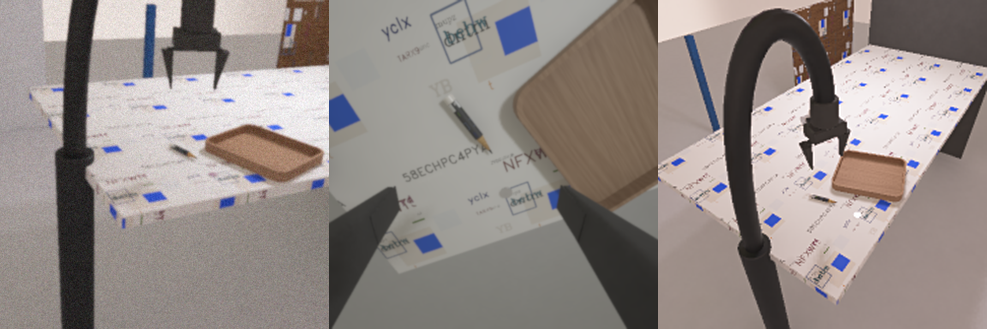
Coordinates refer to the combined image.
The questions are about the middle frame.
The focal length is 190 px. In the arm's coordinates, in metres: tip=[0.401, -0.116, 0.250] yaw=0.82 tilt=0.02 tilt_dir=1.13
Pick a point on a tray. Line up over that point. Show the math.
Tray: at (620, 101)
Where the gripper would land: (475, 134)
Offset right in the picture ≈ 0.197 m
Offset up in the picture ≈ 0.041 m
Picture right, in the arm's axes = (cos(yaw), sin(yaw)) = (cos(0.82), sin(0.82)) = (0.682, 0.731)
Picture up, in the arm's axes = (-sin(yaw), cos(yaw)) = (-0.731, 0.682)
Move = offset right × picture right + offset up × picture up = 0.197 × (0.682, 0.731) + 0.041 × (-0.731, 0.682) = (0.104, 0.172) m
New position = tip + move = (0.401, -0.116) + (0.104, 0.172) = (0.505, 0.056) m
Length of the move = √(0.104² + 0.172²) = 0.201 m
Already lined up (within 0.02 m)? 0.201 ≥ 0.02, so no
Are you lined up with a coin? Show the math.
Coin: at (505, 193)
Where the gripper would land: (475, 134)
Offset right in the picture ≈ 0.048 m
Offset up in the picture ≈ -0.100 m
Picture right, in the arm's axes = (cos(yaw), sin(yaw)) = (cos(0.82), sin(0.82)) = (0.682, 0.731)
Picture up, in the arm's axes = (-sin(yaw), cos(yaw)) = (-0.731, 0.682)
Move = offset right × picture right + offset up × picture up = 0.048 × (0.682, 0.731) + (-0.100) × (-0.731, 0.682) = (0.106, -0.033) m
New position = tip + move = (0.401, -0.116) + (0.106, -0.033) = (0.507, -0.149) m
Length of the move = √(0.106² + (-0.033)²) = 0.111 m
Lined up (within 0.02 m)? 0.111 ≥ 0.02, so no
